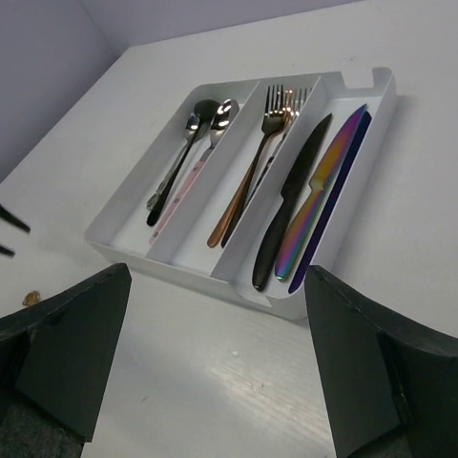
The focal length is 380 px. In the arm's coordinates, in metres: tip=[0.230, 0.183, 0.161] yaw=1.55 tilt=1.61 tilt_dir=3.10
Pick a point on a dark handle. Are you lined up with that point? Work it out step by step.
Dark handle: at (273, 238)
Spot straight below the gripper: (318, 390)
Offset right in the image: about -0.017 m
Offset up in the image: about 0.129 m
Image right, in the arm's axes = (cos(yaw), sin(yaw)) = (cos(1.55), sin(1.55)) = (0.021, 1.000)
Image up, in the arm's axes = (-sin(yaw), cos(yaw)) = (-1.000, 0.021)
Move = offset right * image right + offset up * image up = -0.017 * (0.021, 1.000) + 0.129 * (-1.000, 0.021) = (-0.129, -0.014) m
Goal = tip + move = (0.230, 0.183) + (-0.129, -0.014) = (0.101, 0.169) m
Distance to move = sqrt((-0.129)^2 + (-0.014)^2) = 0.130 m
Lined up (within 0.02 m)? 0.130 >= 0.02, so no
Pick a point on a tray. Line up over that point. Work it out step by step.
Tray: at (179, 258)
Spot straight below the gripper: (318, 390)
Offset right in the image: about -0.116 m
Offset up in the image: about 0.141 m
Image right, in the arm's axes = (cos(yaw), sin(yaw)) = (cos(1.55), sin(1.55)) = (0.021, 1.000)
Image up, in the arm's axes = (-sin(yaw), cos(yaw)) = (-1.000, 0.021)
Move = offset right * image right + offset up * image up = -0.116 * (0.021, 1.000) + 0.141 * (-1.000, 0.021) = (-0.143, -0.113) m
Goal = tip + move = (0.230, 0.183) + (-0.143, -0.113) = (0.087, 0.070) m
Distance to move = sqrt((-0.143)^2 + (-0.113)^2) = 0.182 m
Already lined up (within 0.02 m)? 0.182 >= 0.02, so no
